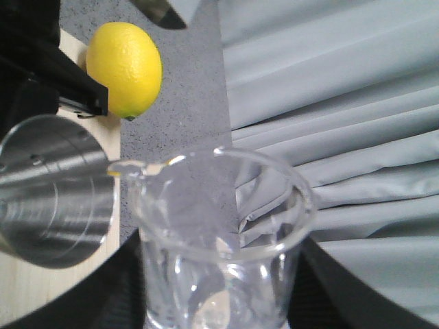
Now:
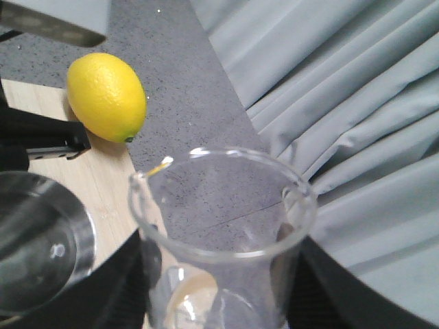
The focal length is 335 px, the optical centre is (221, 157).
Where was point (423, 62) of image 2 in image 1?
[402, 154]
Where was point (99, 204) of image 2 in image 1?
hidden
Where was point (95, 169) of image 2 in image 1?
hidden
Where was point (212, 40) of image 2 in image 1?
[225, 54]
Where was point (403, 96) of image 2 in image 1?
[374, 177]
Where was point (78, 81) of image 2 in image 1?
[106, 43]
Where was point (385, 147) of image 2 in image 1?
[342, 215]
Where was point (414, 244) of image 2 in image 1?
hidden
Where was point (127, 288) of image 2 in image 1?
on the gripper
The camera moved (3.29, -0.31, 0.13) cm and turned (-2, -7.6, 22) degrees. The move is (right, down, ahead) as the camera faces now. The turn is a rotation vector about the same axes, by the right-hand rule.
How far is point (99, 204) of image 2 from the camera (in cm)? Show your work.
Same point in image 1: hidden, so can't triangulate
Depth by eye ~ 28.9 cm
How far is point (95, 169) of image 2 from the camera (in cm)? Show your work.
Same point in image 1: hidden, so can't triangulate
Depth by eye ~ 30.5 cm
